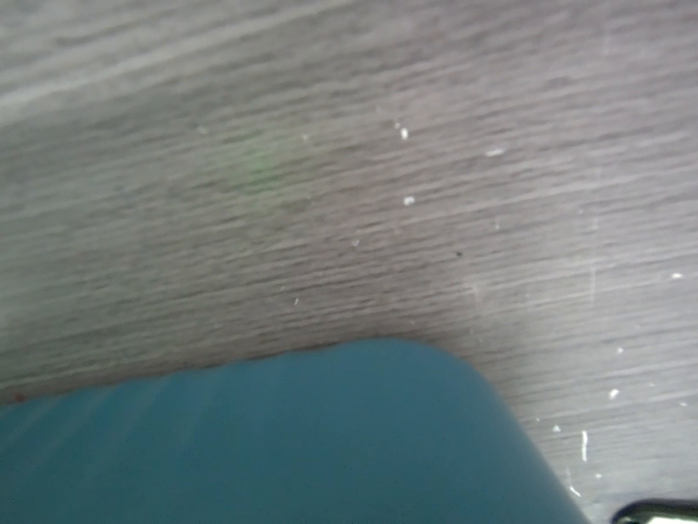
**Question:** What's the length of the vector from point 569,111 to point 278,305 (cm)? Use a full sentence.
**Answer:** A straight line from point 569,111 to point 278,305 would be 8.2 centimeters long.

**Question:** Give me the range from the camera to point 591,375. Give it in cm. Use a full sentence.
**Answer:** The distance between the lens and point 591,375 is 9.3 centimeters.

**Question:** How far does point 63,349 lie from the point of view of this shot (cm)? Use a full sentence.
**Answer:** The distance between the lens and point 63,349 is 8.9 centimeters.

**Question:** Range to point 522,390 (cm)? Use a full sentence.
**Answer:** The scene depth at point 522,390 is 9.5 centimeters.

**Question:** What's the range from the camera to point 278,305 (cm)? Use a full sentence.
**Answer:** The camera is separated from point 278,305 by 8.3 centimeters.

